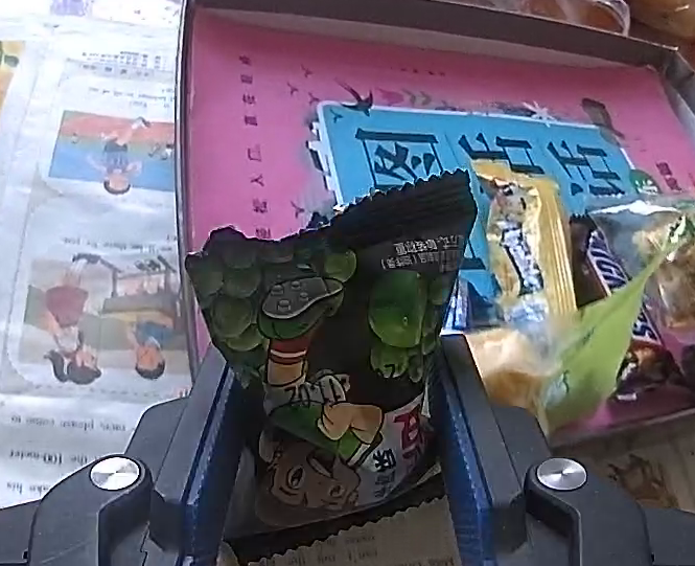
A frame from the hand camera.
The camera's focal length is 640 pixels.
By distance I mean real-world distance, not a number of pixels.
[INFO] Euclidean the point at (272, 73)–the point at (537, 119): 136 mm
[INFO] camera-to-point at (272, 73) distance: 276 mm
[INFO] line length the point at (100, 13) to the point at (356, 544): 274 mm
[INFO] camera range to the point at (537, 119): 311 mm
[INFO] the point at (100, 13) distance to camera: 294 mm
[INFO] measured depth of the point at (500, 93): 317 mm
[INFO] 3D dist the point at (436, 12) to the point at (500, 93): 54 mm
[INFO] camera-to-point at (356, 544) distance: 182 mm
